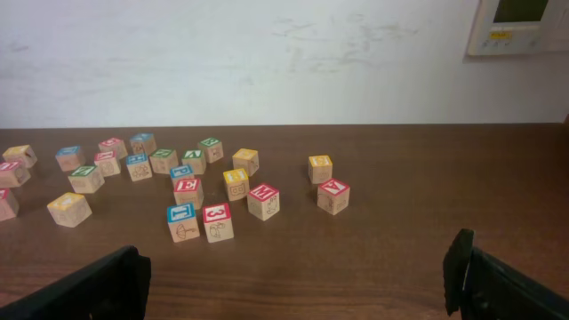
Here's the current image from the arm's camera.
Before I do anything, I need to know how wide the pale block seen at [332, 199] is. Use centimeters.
The true width of the pale block seen at [332, 199] is 4.1 cm.
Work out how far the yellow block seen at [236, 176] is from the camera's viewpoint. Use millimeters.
From where the picture was taken, the yellow block seen at [236, 176] is about 399 mm away.
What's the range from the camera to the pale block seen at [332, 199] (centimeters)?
Measured from the camera, the pale block seen at [332, 199] is 36.0 cm away.
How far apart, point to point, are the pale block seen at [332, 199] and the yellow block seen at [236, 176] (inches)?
The 3D distance between the pale block seen at [332, 199] and the yellow block seen at [236, 176] comes to 5.3 in.
